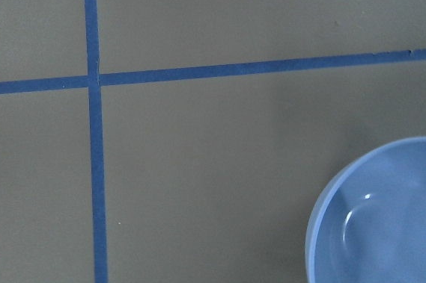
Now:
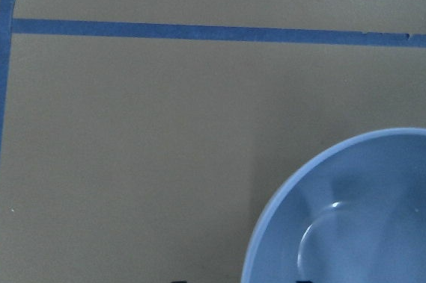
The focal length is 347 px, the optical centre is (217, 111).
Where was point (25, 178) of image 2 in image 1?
[126, 197]
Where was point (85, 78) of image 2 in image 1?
[161, 115]
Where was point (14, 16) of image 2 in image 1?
[100, 72]
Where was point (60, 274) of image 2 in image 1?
[161, 266]
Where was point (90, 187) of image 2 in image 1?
[176, 198]
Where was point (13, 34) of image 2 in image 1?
[102, 87]
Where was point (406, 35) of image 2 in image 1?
[409, 51]
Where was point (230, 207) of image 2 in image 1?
[283, 203]
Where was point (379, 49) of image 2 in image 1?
[388, 65]
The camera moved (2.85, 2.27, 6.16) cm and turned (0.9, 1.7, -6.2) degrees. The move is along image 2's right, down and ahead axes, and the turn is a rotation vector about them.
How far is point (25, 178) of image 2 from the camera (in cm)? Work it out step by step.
In image 1: (126, 197)
Lens distortion: small
Corrected for the turn = (126, 197) rotated by (-0.9, -1.7, 6.2) degrees = (105, 193)
Disparity in x = 105 − 25 = 80 px
Pixels from centre = 105 − 217 = -112 px
Depth = (focal length × move right − pixels from centre × move ahead) ÷ disparity = (347 × 2.85 − (-112) × 6.16) ÷ 80 = (988.95 − (-689.92)) ÷ 80 = 1678.87 ÷ 80 = 21.0 cm
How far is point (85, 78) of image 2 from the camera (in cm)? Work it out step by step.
In image 1: (161, 115)
Lens distortion: small
Corrected for the turn = (161, 115) rotated by (-0.9, -1.7, 6.2) degrees = (150, 114)
Disparity in x = 150 − 85 = 65 px
Pixels from centre = 150 − 217 = -67 px
Depth = (focal length × move right − pixels from centre × move ahead) ÷ disparity = (347 × 2.85 − (-67) × 6.16) ÷ 65 = (988.95 − (-412.72)) ÷ 65 = 1401.67 ÷ 65 = 21.6 cm
